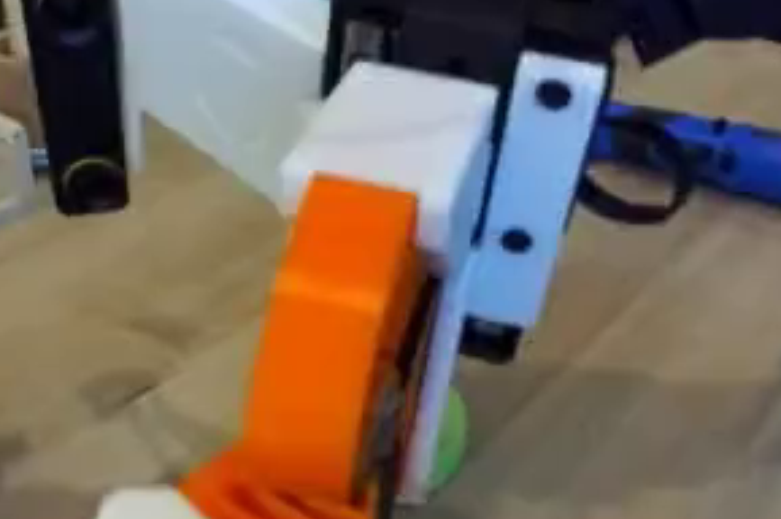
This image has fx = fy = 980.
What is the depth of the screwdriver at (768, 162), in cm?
60.0
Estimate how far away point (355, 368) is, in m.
0.149
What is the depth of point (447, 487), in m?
0.409
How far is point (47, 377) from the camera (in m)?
0.446
